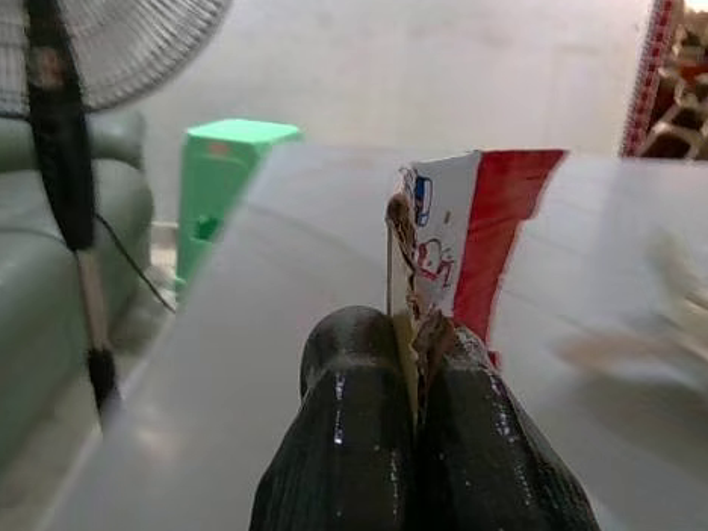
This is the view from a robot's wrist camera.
(1) Is the spot at pixel <350, 318> nearer than 12 centimetres to the camera or not?
Solution: yep
(2) i need the depth for the spot at pixel <368, 332>
(in centimeters)
Solution: Roughly 8.7 centimetres.
(3) Which is the far one, the spot at pixel <214, 415> or the spot at pixel <321, 363>?
Solution: That's the spot at pixel <214, 415>.
(4) When you look at this picture and think about how far things are from the camera, which would you say is nearer, the spot at pixel <574, 527> or the spot at pixel <153, 64>?
Solution: The spot at pixel <574, 527>, by the look of it.
(5) Need depth of the spot at pixel <593, 372> from the camera. (in centimeters)
Solution: The spot at pixel <593, 372> sits about 32.8 centimetres away.
